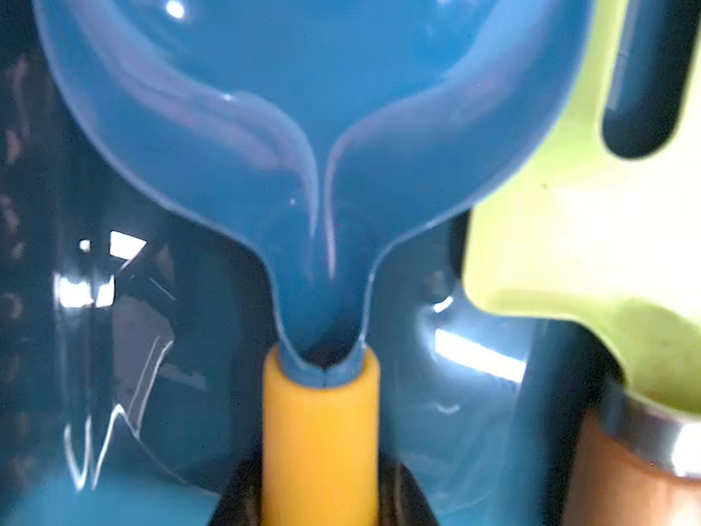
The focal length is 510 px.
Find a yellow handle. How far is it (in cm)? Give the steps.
Location: (322, 425)
Edges: (261, 507), (377, 508)
Span in pixels = √((377 − 261)² + (508 − 507)²) = 116 px
Actual span ≈ 1.8 cm
Depth = focal length × actual span ÷ span in pixels = 510 × 1.8 ÷ 116 = 7.9 cm
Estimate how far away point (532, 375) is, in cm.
9.3
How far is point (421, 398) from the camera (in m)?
0.098
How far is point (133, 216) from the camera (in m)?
0.093
